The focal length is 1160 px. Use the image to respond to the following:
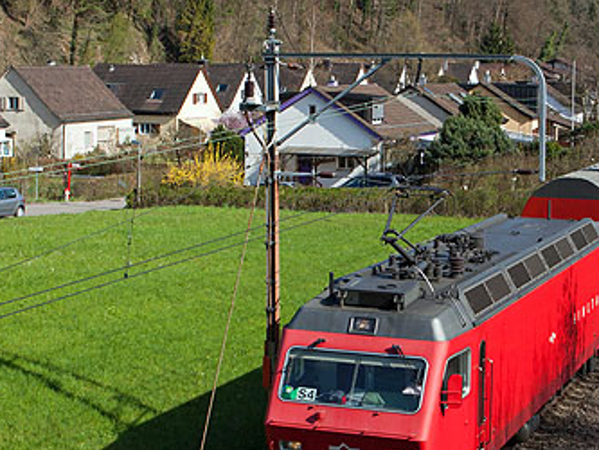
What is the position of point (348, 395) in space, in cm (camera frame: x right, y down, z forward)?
(60, 207, 1415)

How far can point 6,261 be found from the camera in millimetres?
31478

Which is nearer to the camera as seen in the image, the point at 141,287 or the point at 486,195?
the point at 141,287

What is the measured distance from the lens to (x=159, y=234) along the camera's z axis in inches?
1518

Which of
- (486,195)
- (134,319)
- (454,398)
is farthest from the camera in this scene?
(486,195)

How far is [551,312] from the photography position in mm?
18449

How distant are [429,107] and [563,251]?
60.8m

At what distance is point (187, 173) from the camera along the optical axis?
54.9 metres

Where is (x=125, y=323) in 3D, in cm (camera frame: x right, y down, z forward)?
(-361, 205, 2472)

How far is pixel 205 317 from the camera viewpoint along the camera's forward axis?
25936 mm

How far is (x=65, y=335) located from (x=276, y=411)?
987cm

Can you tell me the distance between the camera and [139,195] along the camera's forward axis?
47749 mm

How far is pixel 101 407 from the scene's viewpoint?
19.6 m

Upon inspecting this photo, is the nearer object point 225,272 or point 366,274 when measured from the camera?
point 366,274

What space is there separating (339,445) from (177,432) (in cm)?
576

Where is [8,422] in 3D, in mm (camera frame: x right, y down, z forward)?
(-4481, 3055, 18485)

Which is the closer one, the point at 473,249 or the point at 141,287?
the point at 473,249

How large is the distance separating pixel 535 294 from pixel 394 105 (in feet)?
194

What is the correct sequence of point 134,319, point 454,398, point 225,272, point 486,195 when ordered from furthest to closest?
point 486,195 > point 225,272 > point 134,319 > point 454,398

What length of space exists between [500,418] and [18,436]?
729 cm

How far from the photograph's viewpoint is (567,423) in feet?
66.7

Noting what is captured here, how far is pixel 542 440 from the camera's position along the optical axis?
64.2 feet

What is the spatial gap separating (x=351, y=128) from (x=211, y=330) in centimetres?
4184
